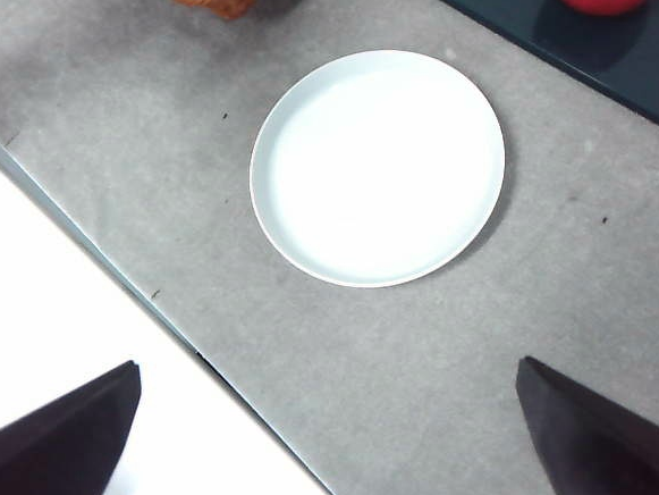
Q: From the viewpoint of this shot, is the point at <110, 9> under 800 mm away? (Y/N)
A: Y
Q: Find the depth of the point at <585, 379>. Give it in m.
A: 0.323 m
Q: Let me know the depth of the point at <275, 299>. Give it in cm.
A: 38.2 cm
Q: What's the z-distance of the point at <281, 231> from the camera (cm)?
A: 38.7 cm
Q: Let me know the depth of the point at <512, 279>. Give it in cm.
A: 34.9 cm
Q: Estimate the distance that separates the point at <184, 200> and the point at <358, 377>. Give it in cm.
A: 20.3 cm
